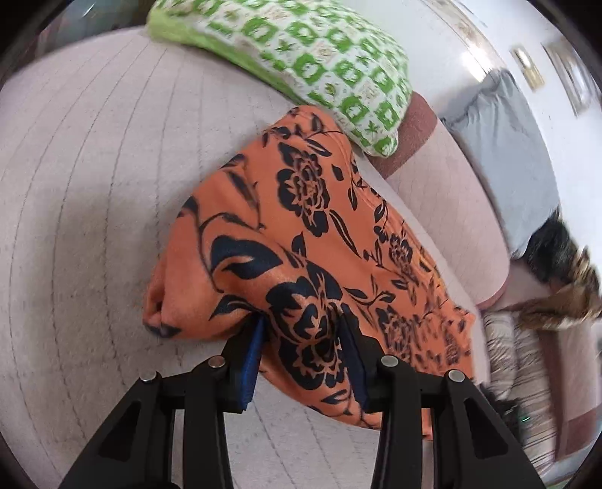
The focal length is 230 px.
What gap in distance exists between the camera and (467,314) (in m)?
0.331

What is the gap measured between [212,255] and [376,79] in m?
0.361

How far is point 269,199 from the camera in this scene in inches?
5.47

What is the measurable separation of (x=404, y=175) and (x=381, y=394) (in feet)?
1.669

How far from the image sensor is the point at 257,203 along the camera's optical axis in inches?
5.15

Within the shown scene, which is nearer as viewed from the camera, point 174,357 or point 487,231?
point 174,357

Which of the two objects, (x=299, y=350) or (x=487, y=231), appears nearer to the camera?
(x=299, y=350)

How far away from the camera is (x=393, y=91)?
0.918ft

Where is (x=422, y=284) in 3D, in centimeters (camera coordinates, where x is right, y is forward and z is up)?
(15.7, 26.7, -3.3)

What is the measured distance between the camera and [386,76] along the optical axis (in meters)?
0.266

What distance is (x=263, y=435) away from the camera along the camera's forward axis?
0.101m

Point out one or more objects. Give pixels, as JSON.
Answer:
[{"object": "quilted beige cushion", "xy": [94, 188]}, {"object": "grey cloth", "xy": [508, 151]}, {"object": "green-and-white patterned pillow", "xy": [301, 56]}]

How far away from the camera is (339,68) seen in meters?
0.246

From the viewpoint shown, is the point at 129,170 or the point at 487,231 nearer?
the point at 129,170

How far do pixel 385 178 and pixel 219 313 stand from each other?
491 millimetres

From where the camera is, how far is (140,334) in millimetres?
88

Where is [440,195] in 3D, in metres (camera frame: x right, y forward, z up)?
(0.341, 0.473, 0.154)

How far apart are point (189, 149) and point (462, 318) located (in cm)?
45.3
